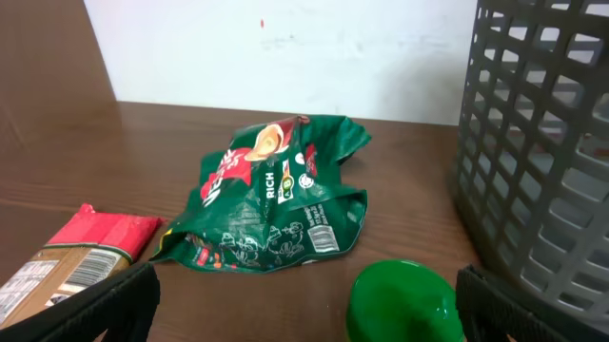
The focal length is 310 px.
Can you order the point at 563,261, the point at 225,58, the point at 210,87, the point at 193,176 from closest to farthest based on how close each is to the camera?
1. the point at 563,261
2. the point at 193,176
3. the point at 225,58
4. the point at 210,87

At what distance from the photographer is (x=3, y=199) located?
39.7cm

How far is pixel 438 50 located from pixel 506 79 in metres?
0.32

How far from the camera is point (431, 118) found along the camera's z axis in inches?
23.19

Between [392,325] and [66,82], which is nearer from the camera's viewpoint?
[392,325]

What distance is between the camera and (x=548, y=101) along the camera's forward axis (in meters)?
0.19

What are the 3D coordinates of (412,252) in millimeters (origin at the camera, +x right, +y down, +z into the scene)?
(111, 85, 323)

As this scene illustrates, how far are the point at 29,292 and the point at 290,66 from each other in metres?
0.49

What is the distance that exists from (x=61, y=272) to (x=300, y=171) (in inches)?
8.86

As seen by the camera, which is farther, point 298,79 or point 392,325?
point 298,79

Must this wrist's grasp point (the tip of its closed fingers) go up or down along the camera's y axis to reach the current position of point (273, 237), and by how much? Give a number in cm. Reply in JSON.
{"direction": "down", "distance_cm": 2.3}

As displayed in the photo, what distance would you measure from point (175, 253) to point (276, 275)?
0.10 meters

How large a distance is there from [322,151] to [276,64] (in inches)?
11.88

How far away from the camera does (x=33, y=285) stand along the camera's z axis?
25.3 cm

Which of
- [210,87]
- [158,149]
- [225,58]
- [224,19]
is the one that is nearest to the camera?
[158,149]

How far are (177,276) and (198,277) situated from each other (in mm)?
20

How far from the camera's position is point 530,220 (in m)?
0.22

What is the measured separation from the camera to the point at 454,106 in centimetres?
56.8

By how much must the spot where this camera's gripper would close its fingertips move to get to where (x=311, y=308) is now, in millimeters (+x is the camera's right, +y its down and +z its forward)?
(5, 86, 174)

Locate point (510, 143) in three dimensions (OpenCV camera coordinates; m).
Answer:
(0.159, -0.022, 0.239)

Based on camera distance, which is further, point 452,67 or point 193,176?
point 452,67

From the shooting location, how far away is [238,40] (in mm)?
577

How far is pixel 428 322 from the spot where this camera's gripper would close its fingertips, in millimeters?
117

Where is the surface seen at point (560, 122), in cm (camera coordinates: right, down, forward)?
(16.0, -3.1, 19.2)

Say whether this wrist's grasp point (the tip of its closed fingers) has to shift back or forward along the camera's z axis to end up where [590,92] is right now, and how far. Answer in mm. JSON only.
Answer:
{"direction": "forward", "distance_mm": 66}

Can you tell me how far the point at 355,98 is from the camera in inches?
23.44

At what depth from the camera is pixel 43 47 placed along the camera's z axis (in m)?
0.53
